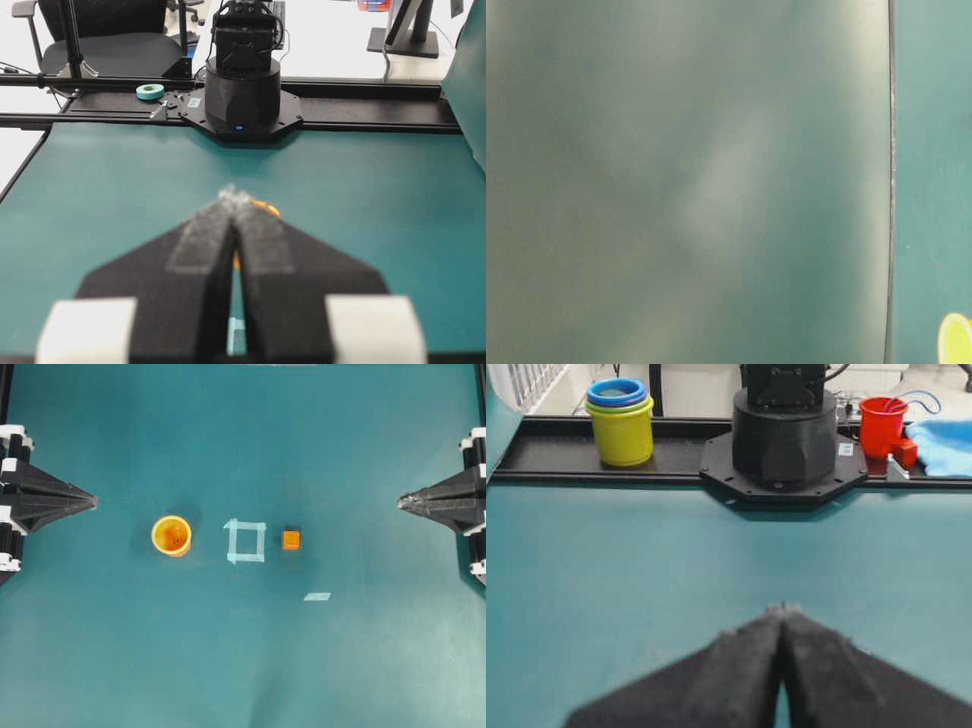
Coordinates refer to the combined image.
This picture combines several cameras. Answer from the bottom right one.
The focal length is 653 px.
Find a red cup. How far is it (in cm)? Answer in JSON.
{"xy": [882, 423], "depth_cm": 84.6}
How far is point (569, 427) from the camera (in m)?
0.985
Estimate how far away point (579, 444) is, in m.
0.952
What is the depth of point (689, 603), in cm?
62.5
